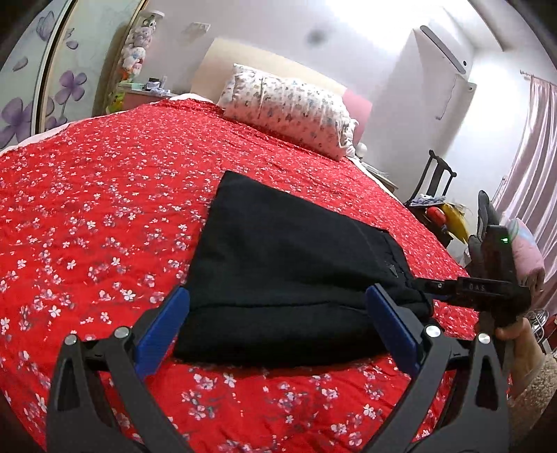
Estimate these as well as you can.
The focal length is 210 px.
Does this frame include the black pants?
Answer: yep
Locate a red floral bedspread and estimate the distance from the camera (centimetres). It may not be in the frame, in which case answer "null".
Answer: (104, 216), 17.7 cm
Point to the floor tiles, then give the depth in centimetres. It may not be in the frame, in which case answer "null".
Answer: null
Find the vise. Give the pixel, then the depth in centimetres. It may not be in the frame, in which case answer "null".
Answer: null
